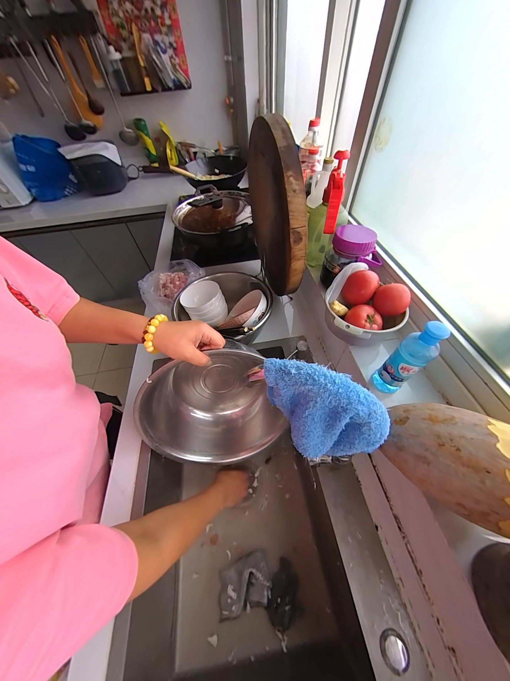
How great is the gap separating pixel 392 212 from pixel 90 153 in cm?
174.0

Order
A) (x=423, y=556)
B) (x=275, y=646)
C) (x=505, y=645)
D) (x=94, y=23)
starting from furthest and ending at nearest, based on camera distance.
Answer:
(x=94, y=23) > (x=275, y=646) > (x=423, y=556) > (x=505, y=645)

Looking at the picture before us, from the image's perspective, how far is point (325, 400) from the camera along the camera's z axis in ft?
0.729

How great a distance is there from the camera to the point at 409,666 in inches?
11.86

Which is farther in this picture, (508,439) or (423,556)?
(423,556)

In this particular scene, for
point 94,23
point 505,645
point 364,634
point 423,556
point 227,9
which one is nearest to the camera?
point 505,645

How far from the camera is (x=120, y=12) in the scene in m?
1.206

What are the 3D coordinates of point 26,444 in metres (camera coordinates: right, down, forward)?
(-0.193, 0.088, 0.182)

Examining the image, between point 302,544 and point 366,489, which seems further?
point 302,544

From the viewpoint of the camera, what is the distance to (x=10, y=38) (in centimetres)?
115.1

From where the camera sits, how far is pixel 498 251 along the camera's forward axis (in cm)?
64.2

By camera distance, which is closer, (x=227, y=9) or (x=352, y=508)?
(x=352, y=508)

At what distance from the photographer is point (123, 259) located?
5.095 feet

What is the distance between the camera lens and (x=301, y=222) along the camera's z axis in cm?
42.6

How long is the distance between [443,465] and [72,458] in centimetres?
40.9

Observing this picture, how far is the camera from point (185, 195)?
143.2 cm

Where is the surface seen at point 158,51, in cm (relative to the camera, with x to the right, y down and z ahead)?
(-56.7, -169.4, 126.5)

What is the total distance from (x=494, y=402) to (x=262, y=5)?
173.9 cm

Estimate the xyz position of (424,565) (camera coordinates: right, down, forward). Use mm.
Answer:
(276, 365, 351)

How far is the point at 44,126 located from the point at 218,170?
3.815ft

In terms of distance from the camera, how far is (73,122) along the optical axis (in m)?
1.368

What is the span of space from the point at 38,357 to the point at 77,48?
2.035 metres

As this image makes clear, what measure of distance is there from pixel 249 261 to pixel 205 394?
0.588 m
